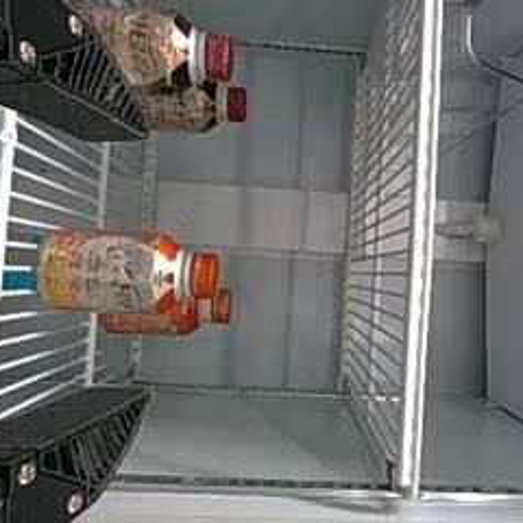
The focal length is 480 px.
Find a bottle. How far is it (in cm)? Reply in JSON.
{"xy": [110, 271], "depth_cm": 35.1}
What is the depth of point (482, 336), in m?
0.67
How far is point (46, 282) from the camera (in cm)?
35.1
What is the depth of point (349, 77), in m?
0.67
